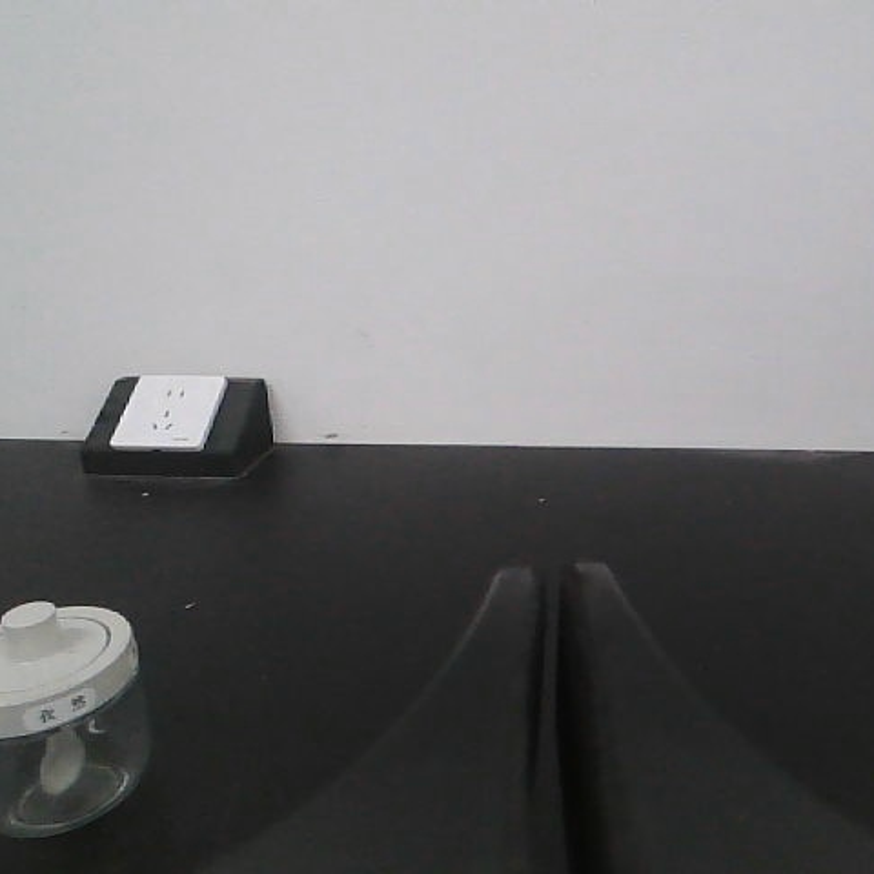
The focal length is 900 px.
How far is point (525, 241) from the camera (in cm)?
83.7
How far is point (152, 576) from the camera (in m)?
0.661
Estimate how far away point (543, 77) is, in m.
0.785
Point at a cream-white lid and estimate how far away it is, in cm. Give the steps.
Location: (42, 669)
Edges: (52, 605), (52, 729)
Span in pixels = 729 - 605 = 124 px
True span ≈ 5.7 cm
Depth = focal length × true span / span in pixels = 900 × 5.7 / 124 = 41.4 cm
